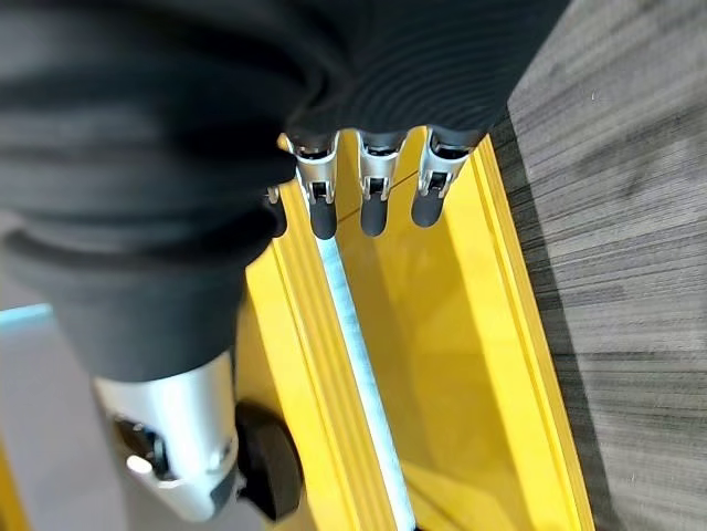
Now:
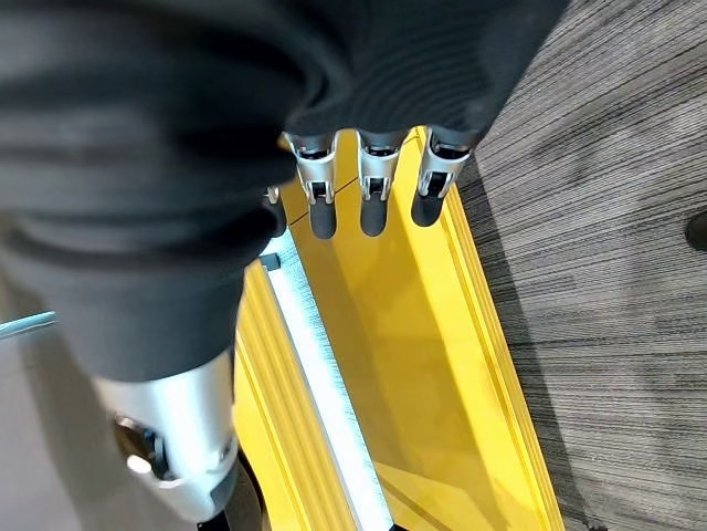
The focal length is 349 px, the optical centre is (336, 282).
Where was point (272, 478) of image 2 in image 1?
[315, 453]
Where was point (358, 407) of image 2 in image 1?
[388, 407]
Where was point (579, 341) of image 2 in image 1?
[625, 354]
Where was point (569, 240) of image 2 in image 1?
[620, 249]
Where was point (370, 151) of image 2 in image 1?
on the gripper
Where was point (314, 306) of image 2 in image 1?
[351, 306]
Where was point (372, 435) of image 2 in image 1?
[402, 436]
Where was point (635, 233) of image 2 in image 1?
[691, 245]
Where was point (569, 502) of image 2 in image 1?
[604, 522]
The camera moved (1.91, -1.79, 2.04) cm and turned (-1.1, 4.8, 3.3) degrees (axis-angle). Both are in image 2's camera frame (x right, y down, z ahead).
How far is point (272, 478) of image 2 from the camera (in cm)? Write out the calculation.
In image 1: (315, 453)
Lens distortion: small
Without the rotation = (315, 453) rotated by (1.1, -4.8, -3.3) degrees = (296, 448)
Parallax in y = 448 - 478 = -30 px
Pixels from centre = 448 - 282 = 166 px
Depth = (focal length × move down - pixels from centre × move ahead) / parallax = (349 × (-1.79) - 166 × 2.04) / (-30) = (-624.71 - 338.64) / (-30) = -963.35 / (-30) = 32.1 cm
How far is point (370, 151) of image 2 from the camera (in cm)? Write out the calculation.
In image 1: it moves with the camera, so can't triangulate
Depth by eye ≈ 13.9 cm
